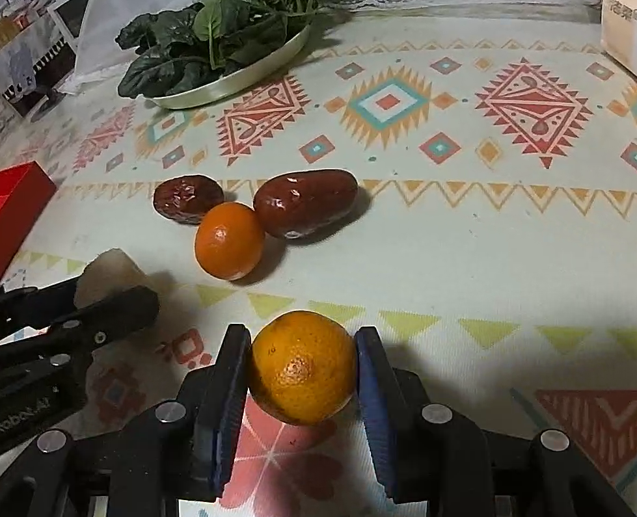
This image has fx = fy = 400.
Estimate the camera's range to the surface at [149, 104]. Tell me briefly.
The depth is 34.5 centimetres.
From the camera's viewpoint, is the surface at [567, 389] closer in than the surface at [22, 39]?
yes
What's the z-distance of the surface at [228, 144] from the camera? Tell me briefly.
Roughly 25.6 centimetres.
